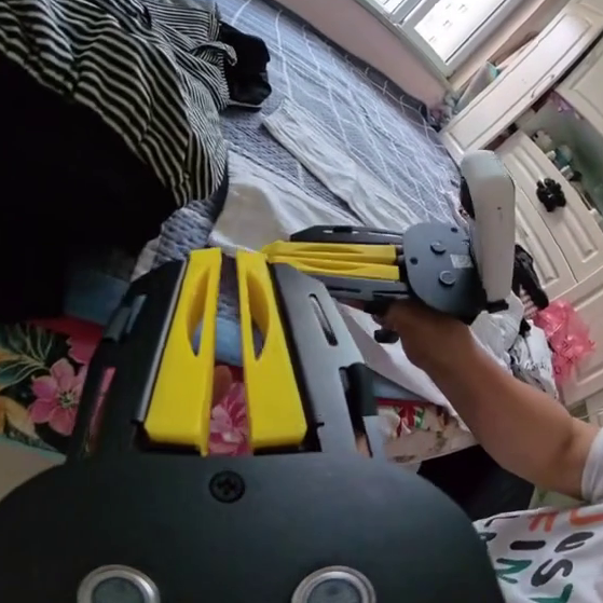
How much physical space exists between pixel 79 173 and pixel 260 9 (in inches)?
63.11

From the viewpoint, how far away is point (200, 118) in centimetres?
17.5

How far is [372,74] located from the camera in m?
1.624

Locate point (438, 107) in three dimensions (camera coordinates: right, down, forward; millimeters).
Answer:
(1068, -1319, 1830)

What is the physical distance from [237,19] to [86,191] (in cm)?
103.8

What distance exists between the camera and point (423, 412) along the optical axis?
1.309 feet

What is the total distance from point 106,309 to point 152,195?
79mm

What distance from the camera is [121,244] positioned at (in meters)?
0.168

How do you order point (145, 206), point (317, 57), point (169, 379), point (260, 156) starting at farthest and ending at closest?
point (317, 57), point (260, 156), point (145, 206), point (169, 379)

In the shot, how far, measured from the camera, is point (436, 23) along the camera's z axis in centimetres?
141.9

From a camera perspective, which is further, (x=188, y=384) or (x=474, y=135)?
(x=474, y=135)

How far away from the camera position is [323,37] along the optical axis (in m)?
1.388

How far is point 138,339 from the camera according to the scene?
0.075 meters

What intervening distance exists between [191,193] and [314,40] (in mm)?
1703

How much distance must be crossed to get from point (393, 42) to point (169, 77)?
83.35 inches

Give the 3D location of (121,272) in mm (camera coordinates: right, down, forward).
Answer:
(-123, -17, 183)

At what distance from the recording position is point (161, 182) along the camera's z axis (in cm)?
16.0

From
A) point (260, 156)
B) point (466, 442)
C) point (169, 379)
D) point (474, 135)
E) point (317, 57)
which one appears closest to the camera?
point (169, 379)

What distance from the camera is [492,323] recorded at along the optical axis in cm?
75.5

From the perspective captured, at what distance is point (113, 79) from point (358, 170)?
1.946 ft

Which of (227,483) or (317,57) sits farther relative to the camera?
(317,57)

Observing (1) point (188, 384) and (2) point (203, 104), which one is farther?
(2) point (203, 104)

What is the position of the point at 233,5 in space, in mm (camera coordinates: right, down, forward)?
(-195, -1128, 791)
